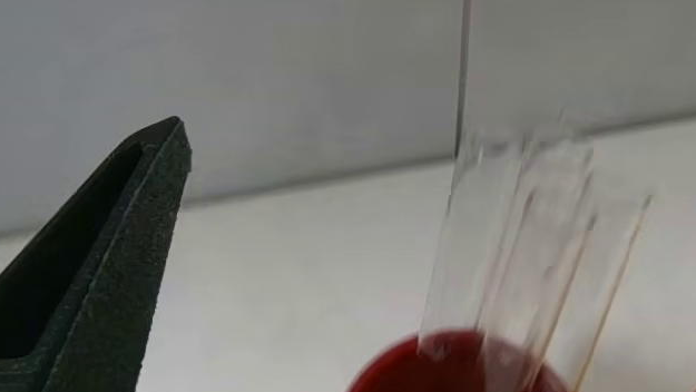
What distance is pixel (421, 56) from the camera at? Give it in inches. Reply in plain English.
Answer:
13.2 inches.
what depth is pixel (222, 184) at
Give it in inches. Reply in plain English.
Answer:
Pixel (222, 184) sits about 15.4 inches away.
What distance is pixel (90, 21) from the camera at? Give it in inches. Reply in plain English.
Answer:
About 11.6 inches.
